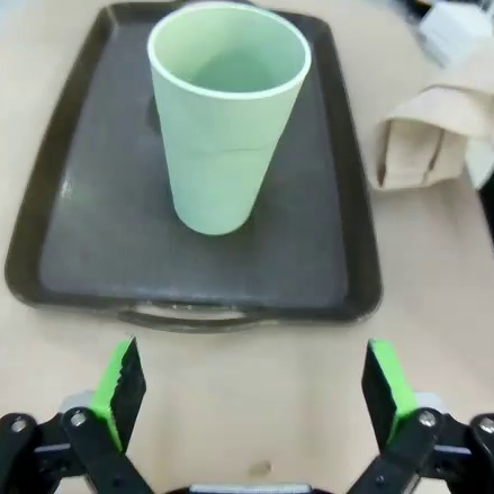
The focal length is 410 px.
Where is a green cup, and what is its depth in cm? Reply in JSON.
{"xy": [228, 111], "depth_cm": 19.1}
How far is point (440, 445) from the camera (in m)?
0.086
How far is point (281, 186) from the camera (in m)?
0.352
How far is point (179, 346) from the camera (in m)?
0.280
